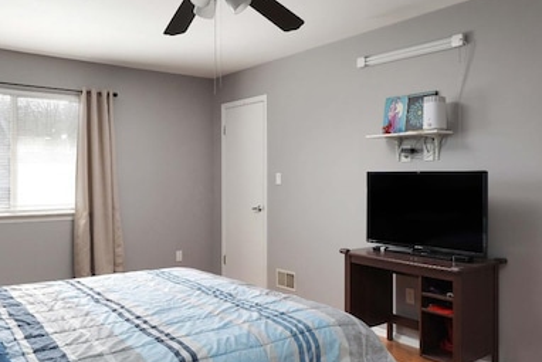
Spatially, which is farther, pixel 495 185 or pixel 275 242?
pixel 275 242

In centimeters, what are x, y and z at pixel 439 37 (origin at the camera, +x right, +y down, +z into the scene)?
(121, -104, 363)

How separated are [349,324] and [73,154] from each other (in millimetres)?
3699

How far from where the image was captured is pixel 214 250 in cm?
586

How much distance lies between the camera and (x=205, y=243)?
5.82 metres

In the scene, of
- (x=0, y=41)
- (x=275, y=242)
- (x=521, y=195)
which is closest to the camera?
(x=521, y=195)

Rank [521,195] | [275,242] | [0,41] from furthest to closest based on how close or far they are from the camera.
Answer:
[275,242]
[0,41]
[521,195]

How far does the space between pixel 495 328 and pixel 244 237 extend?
2801 millimetres

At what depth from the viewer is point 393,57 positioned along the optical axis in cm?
391

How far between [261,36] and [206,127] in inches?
73.2

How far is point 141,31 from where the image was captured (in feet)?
13.3

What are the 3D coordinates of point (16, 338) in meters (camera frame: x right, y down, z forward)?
(-0.98, 0.60, 1.84)

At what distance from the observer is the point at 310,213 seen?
4.65m

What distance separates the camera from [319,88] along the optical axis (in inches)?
179

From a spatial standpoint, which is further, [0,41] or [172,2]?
[0,41]

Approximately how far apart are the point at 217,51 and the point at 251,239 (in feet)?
6.54

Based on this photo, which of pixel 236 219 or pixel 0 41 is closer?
pixel 0 41

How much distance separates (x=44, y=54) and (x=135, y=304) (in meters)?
3.32

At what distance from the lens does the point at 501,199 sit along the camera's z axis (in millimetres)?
3308

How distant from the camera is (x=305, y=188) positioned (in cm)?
469

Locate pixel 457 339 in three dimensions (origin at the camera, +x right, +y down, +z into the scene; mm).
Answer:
(1104, 945, 2981)

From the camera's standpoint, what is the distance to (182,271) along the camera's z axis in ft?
10.5

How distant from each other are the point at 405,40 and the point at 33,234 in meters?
3.76
